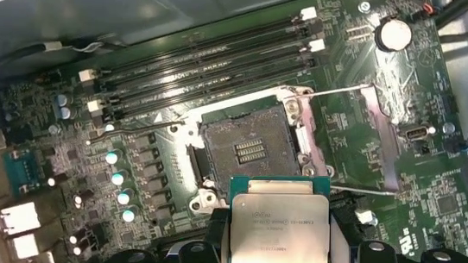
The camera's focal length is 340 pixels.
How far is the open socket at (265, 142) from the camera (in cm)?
23.0
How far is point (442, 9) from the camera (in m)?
0.239
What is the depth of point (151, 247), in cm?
23.9
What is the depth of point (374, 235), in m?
0.235
